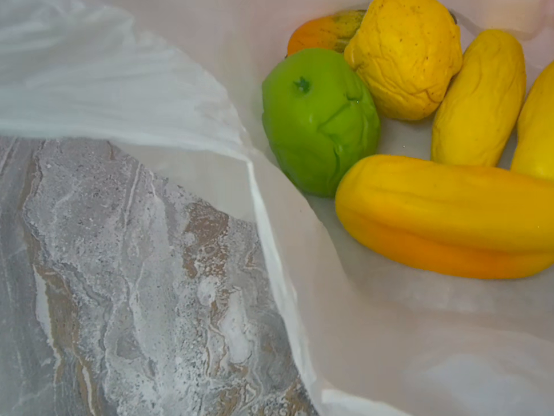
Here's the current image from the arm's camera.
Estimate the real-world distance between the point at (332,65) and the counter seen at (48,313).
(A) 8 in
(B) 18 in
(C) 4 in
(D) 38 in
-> (A)
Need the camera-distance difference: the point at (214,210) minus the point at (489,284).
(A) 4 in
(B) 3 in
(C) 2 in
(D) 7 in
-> (B)
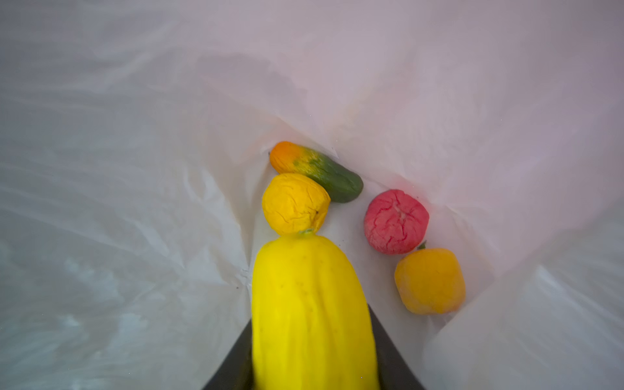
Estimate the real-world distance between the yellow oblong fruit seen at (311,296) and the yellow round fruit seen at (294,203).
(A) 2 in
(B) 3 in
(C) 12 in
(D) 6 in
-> (D)
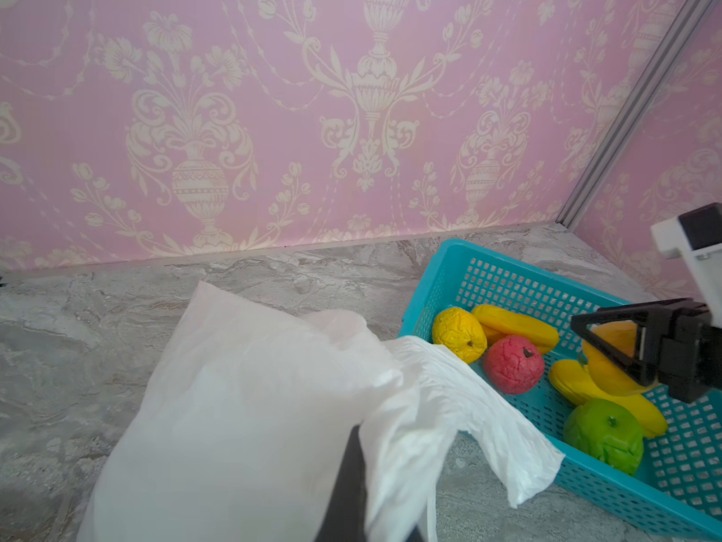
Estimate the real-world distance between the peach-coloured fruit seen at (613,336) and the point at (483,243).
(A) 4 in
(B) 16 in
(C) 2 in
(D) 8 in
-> (B)
